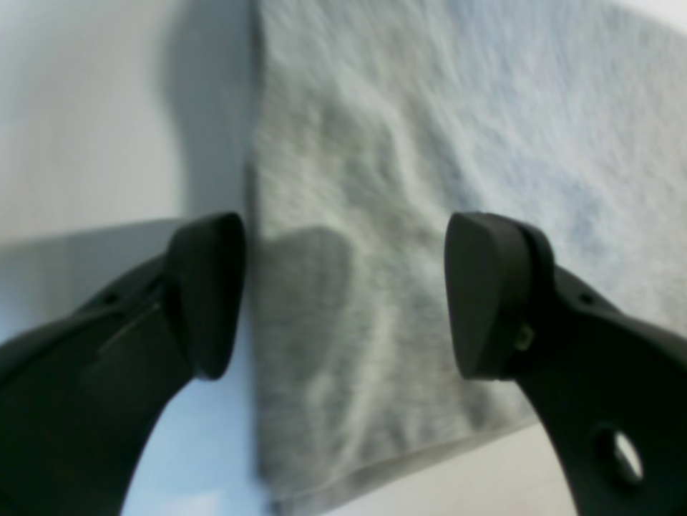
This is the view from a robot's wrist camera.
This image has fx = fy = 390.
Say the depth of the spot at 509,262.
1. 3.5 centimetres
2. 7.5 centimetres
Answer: 2
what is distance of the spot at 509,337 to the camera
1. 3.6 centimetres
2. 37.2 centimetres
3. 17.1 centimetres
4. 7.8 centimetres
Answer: 4
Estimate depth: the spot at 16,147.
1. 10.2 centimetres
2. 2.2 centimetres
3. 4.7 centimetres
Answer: 1
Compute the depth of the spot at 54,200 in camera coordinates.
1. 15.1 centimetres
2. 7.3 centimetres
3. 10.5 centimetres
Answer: 3
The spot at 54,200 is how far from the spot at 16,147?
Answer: 1.5 centimetres
